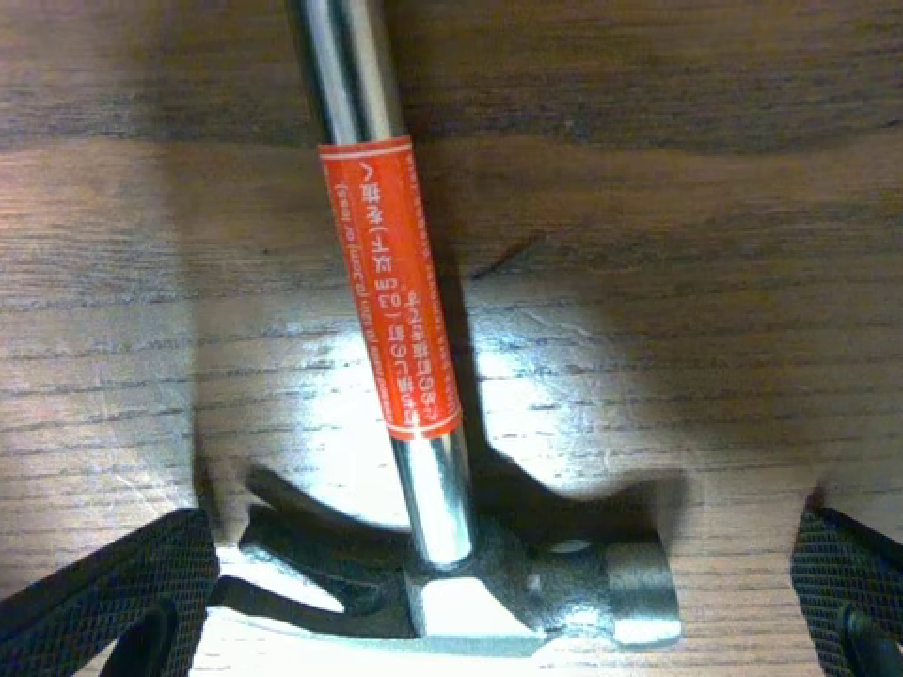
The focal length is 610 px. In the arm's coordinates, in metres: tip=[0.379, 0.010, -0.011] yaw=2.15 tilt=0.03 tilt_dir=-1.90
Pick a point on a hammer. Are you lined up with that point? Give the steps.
Hammer: at (478, 595)
Spot straight below the gripper: (499, 560)
Error right in the image ~ -0.002 m
Error up in the image ~ 0.002 m
Image right, in the arm's axes = (cos(yaw), sin(yaw)) = (cos(2.15), sin(2.15)) = (-0.547, 0.837)
Image up, in the arm's axes = (-sin(yaw), cos(yaw)) = (-0.837, -0.547)
Move = error right * image right + error up * image up = -0.002 * (-0.547, 0.837) + 0.002 * (-0.837, -0.547) = (-0.001, -0.003) m
Target = tip + move = (0.379, 0.010) + (-0.001, -0.003) = (0.378, 0.007) m
Length of the move = sqrt((-0.001)**2 + (-0.003)**2) = 0.003 m
Lined up (within 0.02 m)? 0.003 < 0.02, so yes
